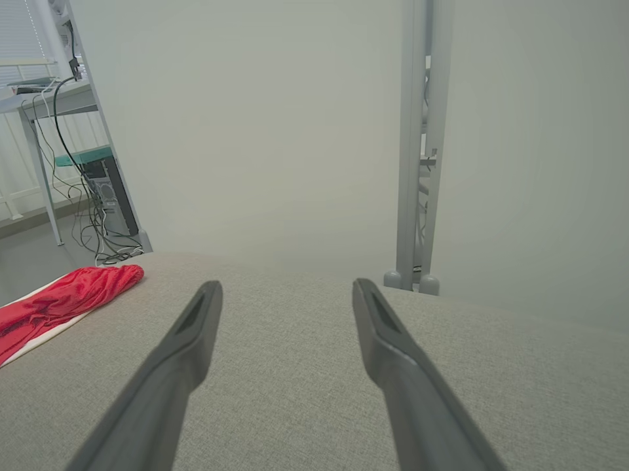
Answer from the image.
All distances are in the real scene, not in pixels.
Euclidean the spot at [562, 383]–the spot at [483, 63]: 18.5 inches
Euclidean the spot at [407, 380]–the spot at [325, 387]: 9.1 inches
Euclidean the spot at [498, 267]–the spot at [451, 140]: 10.0 inches
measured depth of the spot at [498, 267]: 25.1 inches
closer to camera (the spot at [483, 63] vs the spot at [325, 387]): the spot at [325, 387]
